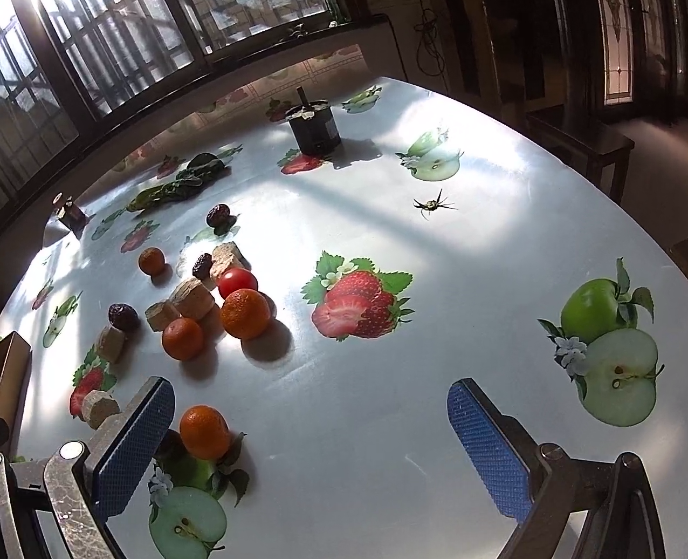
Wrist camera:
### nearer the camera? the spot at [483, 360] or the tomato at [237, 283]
spot at [483, 360]

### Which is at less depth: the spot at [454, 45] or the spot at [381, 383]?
spot at [381, 383]

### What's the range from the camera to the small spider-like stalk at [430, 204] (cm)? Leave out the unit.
27.4

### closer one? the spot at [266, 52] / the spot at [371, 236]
spot at [371, 236]

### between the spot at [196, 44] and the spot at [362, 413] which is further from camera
spot at [196, 44]

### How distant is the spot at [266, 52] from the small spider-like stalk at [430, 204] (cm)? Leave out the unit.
116.1

